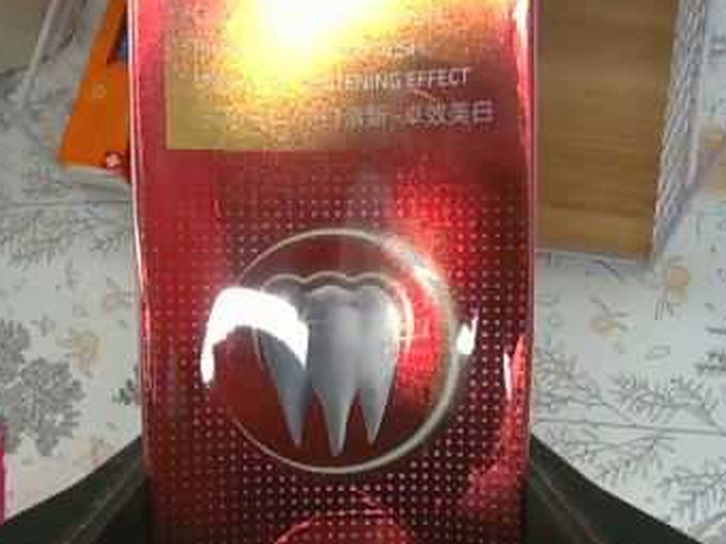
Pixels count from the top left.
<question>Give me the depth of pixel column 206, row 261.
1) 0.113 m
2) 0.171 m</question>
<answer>1</answer>
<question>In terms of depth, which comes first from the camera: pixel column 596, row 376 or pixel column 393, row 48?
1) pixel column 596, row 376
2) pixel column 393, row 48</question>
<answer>2</answer>
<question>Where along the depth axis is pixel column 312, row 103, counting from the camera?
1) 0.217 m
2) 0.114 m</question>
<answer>2</answer>
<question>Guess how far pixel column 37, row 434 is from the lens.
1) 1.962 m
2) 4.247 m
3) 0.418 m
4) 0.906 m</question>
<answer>3</answer>
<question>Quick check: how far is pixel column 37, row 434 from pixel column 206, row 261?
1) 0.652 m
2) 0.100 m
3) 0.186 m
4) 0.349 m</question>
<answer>4</answer>
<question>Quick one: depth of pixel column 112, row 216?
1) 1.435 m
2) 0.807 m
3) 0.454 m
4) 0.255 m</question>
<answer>3</answer>
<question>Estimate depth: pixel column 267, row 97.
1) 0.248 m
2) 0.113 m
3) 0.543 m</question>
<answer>2</answer>
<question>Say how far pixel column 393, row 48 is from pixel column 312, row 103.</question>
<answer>0.013 m</answer>
